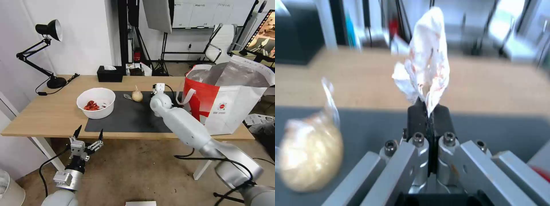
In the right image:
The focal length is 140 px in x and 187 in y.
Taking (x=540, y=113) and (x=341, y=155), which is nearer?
(x=341, y=155)

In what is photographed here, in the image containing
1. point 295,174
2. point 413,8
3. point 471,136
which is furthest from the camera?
point 413,8

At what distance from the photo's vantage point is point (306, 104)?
11.37 inches

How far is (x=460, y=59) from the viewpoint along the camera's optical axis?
50.5 cm

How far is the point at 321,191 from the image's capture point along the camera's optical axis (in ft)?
0.625

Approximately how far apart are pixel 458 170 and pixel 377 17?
1646 mm

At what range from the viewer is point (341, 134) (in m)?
0.251

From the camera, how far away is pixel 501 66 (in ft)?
1.660

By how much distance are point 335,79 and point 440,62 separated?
32.2 centimetres

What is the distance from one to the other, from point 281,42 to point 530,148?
604 millimetres

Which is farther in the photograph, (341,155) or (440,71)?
(341,155)

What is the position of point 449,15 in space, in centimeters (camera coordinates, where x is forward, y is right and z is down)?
(262.4, 70.0, -122.9)

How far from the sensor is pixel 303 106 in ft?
0.928

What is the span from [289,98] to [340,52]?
0.623 feet

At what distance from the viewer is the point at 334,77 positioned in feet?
1.178

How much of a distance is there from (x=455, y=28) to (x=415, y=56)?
2920 millimetres

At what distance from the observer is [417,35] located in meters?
0.120

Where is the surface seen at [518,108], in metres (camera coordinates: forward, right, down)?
(0.357, 0.272, 0.012)

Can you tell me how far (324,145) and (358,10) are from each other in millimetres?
1063

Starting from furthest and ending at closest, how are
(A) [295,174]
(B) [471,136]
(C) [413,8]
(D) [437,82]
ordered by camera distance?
(C) [413,8] > (B) [471,136] > (A) [295,174] > (D) [437,82]

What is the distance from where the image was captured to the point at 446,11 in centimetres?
257.6

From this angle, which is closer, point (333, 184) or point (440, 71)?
point (440, 71)

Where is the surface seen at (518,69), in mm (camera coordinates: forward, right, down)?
(504, 384, -88)
